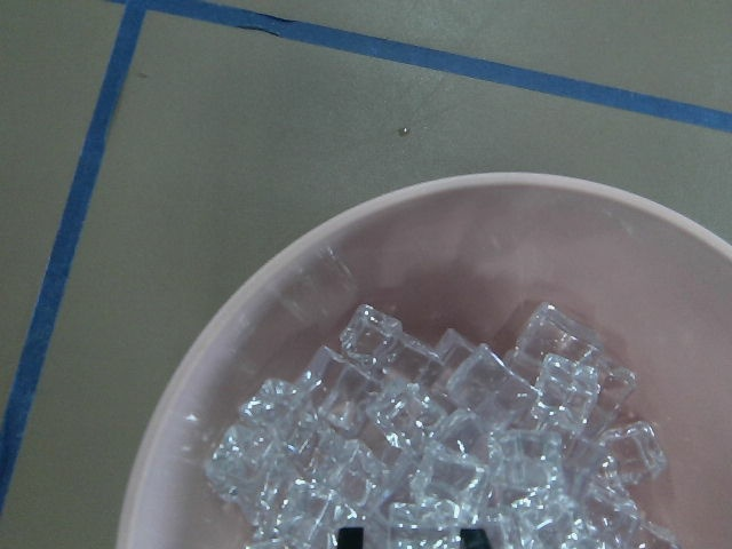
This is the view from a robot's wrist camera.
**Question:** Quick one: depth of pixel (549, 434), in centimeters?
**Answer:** 19.1

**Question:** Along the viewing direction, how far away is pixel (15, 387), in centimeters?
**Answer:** 22.2

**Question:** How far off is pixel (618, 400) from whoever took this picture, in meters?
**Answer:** 0.199

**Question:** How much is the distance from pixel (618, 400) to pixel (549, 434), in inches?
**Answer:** 1.2

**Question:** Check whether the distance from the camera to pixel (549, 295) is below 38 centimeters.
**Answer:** Yep

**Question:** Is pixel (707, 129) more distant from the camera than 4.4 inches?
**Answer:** Yep

